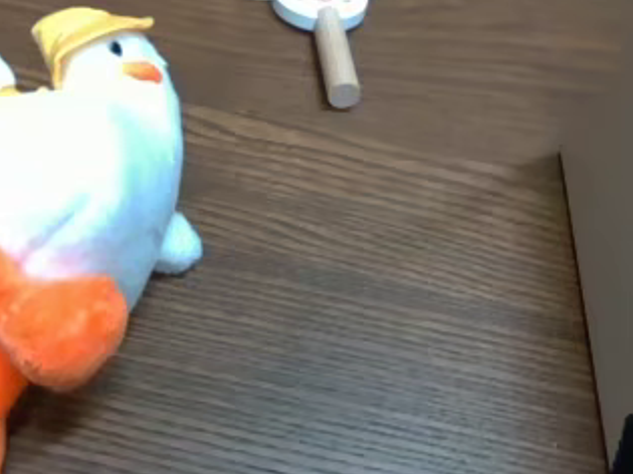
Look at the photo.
Q1. Please identify which of pixel (326, 332) and pixel (129, 81) is nearest the camera.
A. pixel (129, 81)
B. pixel (326, 332)
A1. A

Q2. Please identify which of pixel (507, 366) and pixel (541, 163) is nearest the camera.
A. pixel (541, 163)
B. pixel (507, 366)
A2. B

Q3. Please identify which of pixel (360, 229) and pixel (21, 332) is nearest the camera.
A. pixel (360, 229)
B. pixel (21, 332)
A3. B

